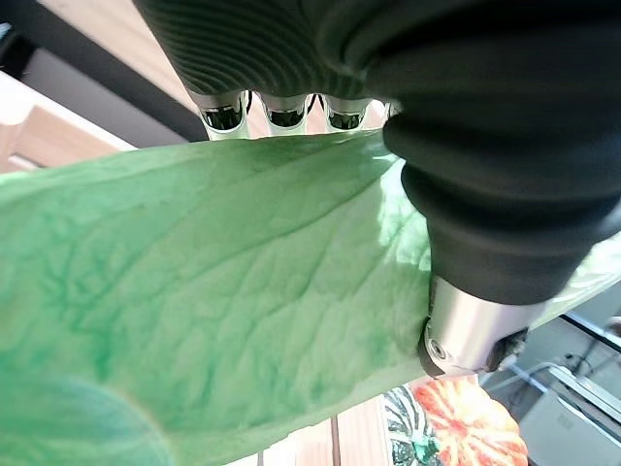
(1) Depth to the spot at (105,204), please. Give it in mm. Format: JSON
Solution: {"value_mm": 79}
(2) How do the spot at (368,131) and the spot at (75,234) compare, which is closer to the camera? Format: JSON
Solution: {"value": "spot at (75,234)"}
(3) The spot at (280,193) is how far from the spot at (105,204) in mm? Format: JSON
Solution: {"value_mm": 48}
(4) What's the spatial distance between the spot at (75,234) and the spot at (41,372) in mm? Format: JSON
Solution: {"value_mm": 32}
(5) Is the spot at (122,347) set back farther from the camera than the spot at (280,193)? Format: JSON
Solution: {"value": false}
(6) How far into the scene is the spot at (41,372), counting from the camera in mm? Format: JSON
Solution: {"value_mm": 66}
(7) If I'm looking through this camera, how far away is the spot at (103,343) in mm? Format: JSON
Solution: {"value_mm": 71}
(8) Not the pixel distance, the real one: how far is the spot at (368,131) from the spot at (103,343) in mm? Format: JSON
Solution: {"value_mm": 112}
